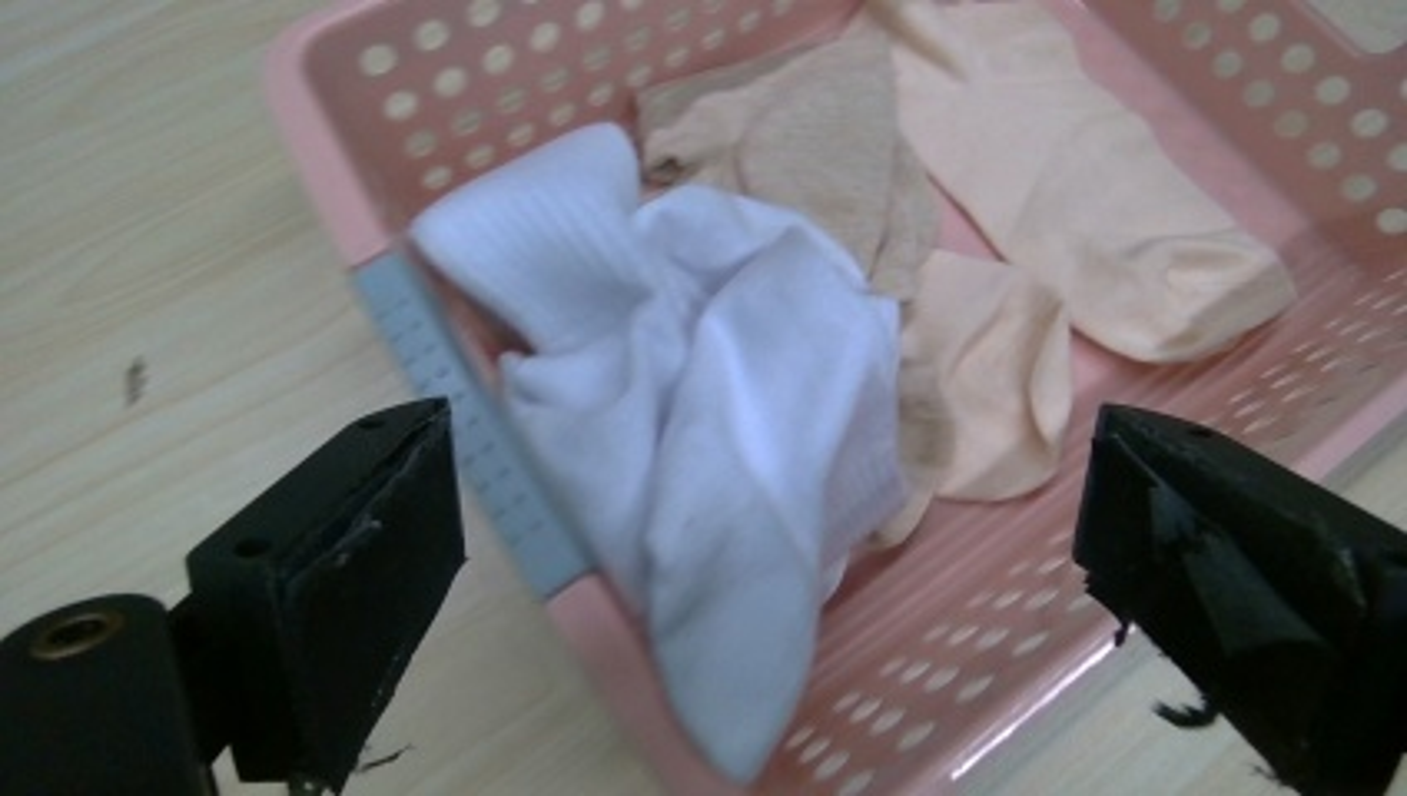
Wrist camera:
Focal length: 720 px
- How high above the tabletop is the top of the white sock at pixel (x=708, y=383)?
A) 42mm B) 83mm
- B)
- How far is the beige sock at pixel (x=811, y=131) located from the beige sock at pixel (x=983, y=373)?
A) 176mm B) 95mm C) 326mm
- B)
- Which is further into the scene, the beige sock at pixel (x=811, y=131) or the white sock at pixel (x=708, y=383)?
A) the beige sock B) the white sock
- A)
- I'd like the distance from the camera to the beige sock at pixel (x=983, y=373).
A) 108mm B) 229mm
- B)
